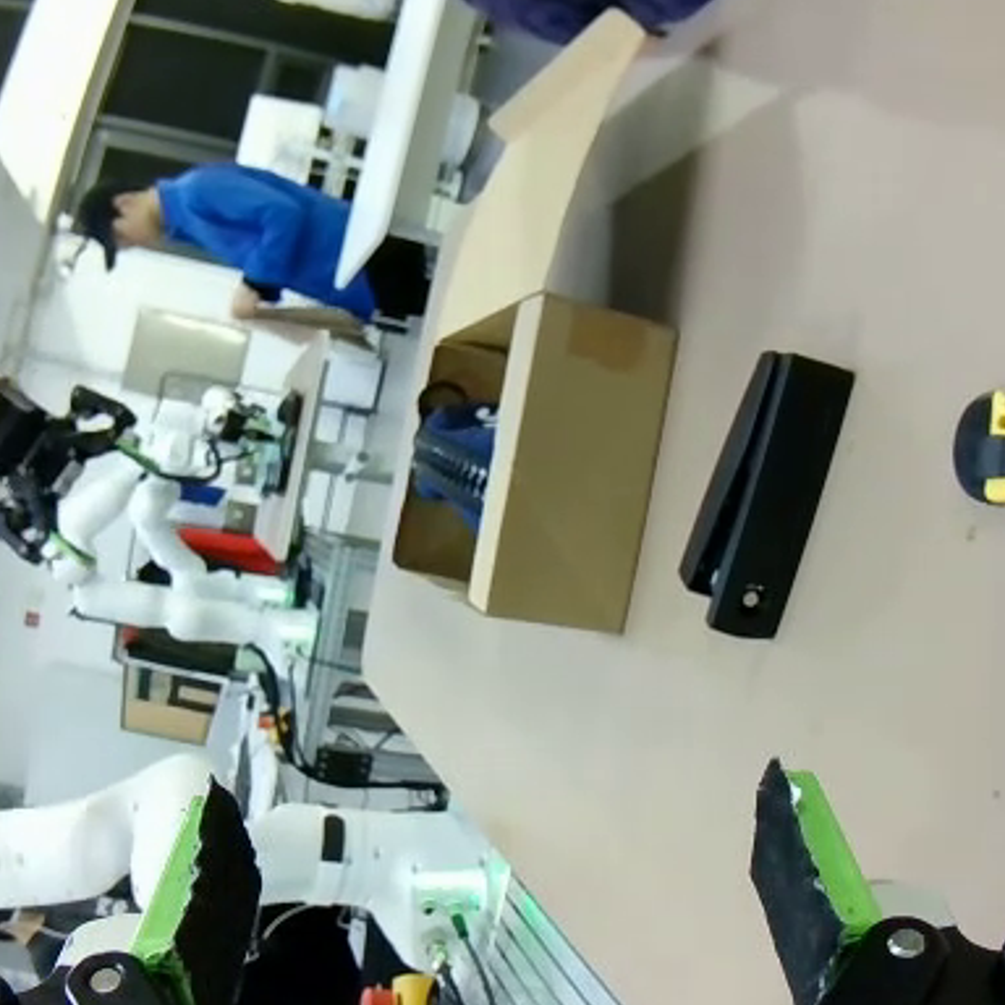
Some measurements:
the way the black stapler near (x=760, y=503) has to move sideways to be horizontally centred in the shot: left.
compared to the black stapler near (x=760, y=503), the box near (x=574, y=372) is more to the left in this shot.
